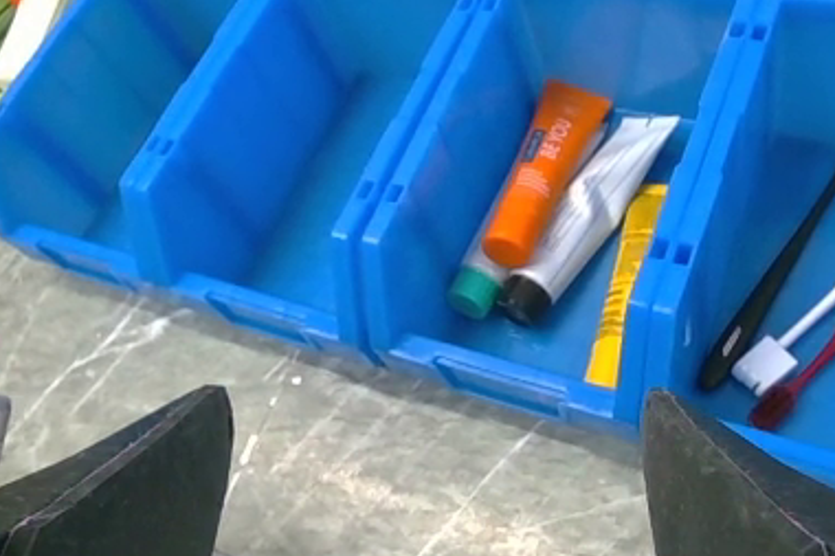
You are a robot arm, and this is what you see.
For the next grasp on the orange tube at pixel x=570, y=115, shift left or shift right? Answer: right
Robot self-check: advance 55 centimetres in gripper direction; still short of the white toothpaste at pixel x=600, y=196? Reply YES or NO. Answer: NO
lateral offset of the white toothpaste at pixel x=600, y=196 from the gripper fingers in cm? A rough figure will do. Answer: 9 centimetres to the right
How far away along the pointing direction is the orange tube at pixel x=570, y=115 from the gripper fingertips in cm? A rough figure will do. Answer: 36 centimetres
